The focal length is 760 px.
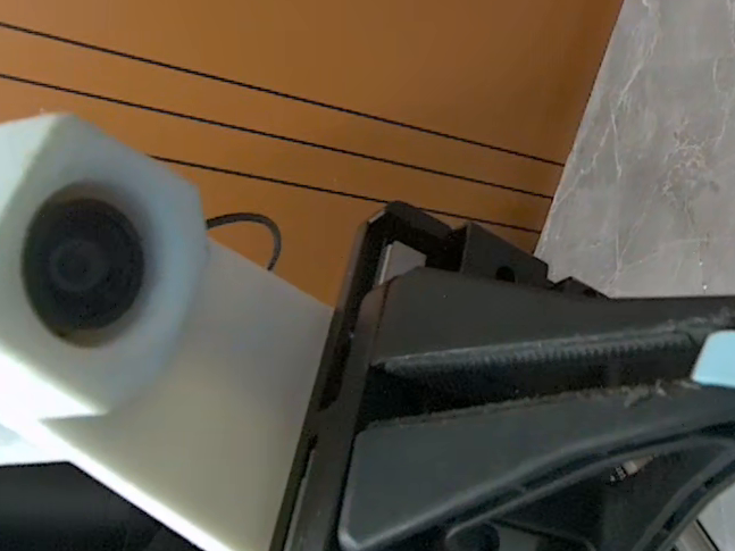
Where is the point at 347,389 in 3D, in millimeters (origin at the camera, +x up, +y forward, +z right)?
(-20, 163, -2)

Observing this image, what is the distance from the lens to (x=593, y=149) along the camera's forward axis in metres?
0.63

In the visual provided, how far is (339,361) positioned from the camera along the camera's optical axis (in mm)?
179

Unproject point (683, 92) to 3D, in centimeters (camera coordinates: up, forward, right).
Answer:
(12.6, 51.9, 22.9)

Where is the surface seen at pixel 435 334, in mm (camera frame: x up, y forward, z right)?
(-10, 150, 14)

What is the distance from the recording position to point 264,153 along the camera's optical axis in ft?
2.32

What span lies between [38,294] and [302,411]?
69mm

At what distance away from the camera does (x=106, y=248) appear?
132mm

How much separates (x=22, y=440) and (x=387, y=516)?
5.5 cm

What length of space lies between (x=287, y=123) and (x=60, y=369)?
0.59 metres

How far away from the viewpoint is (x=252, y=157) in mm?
706

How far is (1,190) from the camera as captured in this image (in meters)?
0.12

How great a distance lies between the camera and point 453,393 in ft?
0.54

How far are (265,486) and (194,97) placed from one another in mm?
548

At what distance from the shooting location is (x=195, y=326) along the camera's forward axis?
0.16 metres

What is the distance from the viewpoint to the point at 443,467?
0.442 feet
